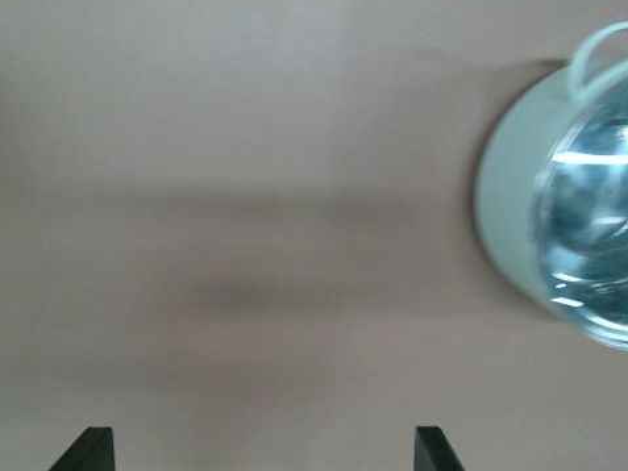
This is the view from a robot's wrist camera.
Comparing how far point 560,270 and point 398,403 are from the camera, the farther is point 398,403.
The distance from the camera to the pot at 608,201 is 19.1 inches.
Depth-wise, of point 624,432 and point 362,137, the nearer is point 362,137.
